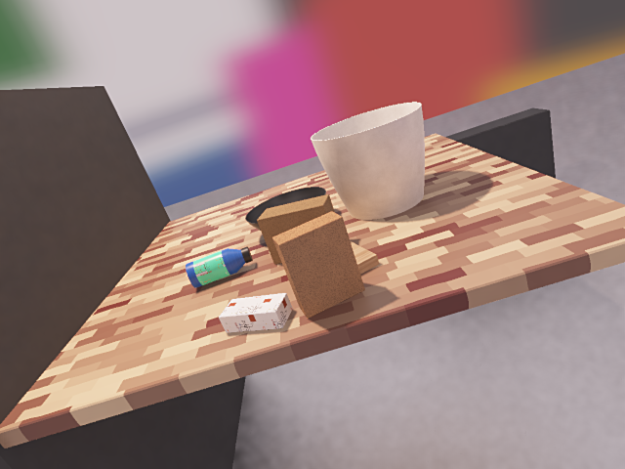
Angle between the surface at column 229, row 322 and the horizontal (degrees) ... 90 deg
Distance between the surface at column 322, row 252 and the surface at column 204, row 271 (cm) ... 30 cm
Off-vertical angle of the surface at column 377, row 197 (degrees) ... 13 deg
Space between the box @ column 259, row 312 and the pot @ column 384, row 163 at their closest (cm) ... 28 cm
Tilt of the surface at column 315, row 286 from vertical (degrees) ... 0 deg
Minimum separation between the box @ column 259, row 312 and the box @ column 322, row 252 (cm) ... 1 cm
